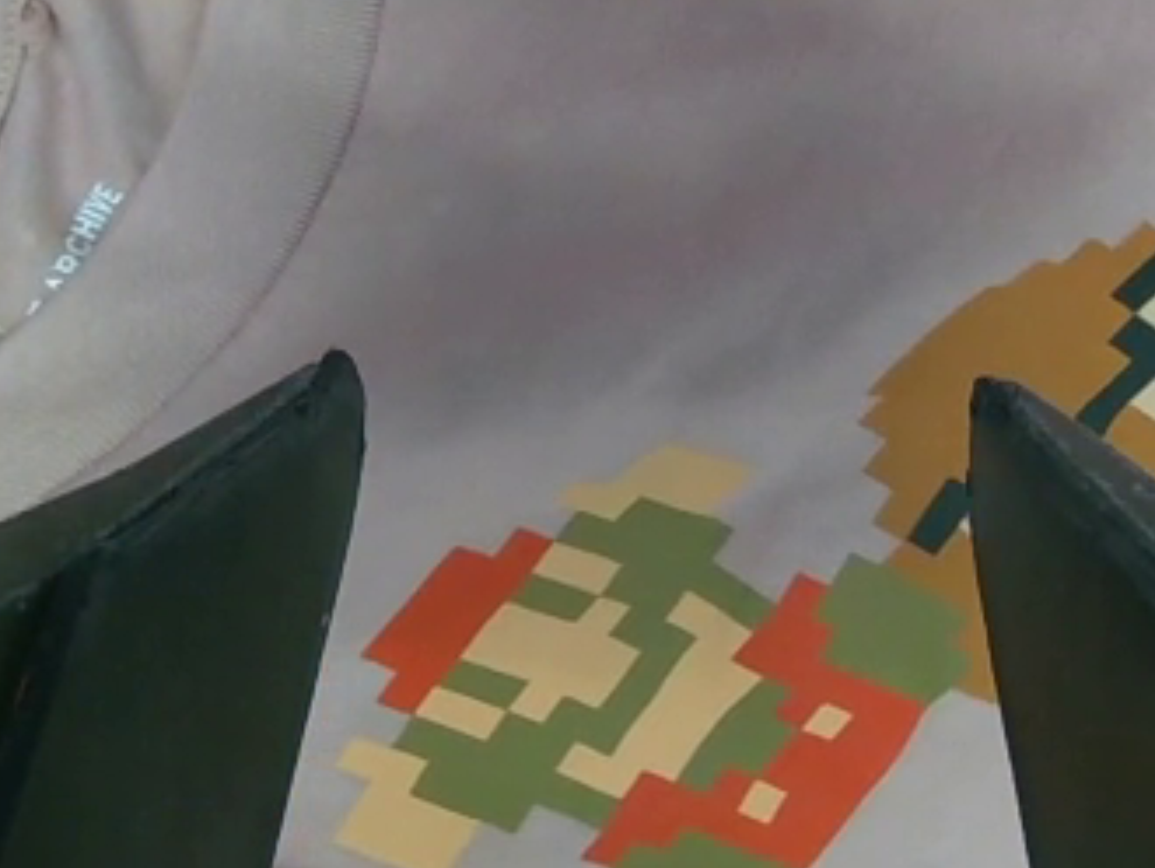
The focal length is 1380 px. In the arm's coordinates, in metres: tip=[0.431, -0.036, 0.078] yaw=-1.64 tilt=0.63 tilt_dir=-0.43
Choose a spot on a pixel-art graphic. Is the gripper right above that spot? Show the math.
Pixel-art graphic: at (586, 670)
Going straight down, the gripper lands at: (578, 238)
Error right in the image ≈ 0.000 m
Error up in the image ≈ -0.077 m
Image right, in the arm's axes = (cos(yaw), sin(yaw)) = (cos(-1.64), sin(-1.64)) = (-0.069, -0.998)
Image up, in the arm's axes = (-sin(yaw), cos(yaw)) = (0.998, -0.069)
Move = error right × image right + error up × image up = 0.000 × (-0.069, -0.998) + (-0.077) × (0.998, -0.069) = (-0.077, 0.005) m
Target = tip + move = (0.431, -0.036) + (-0.077, 0.005) = (0.354, -0.031) m
Distance to move = √((-0.077)² + 0.005²) = 0.077 m
Lined up (within 0.02 m)? 0.077 ≥ 0.02, so no
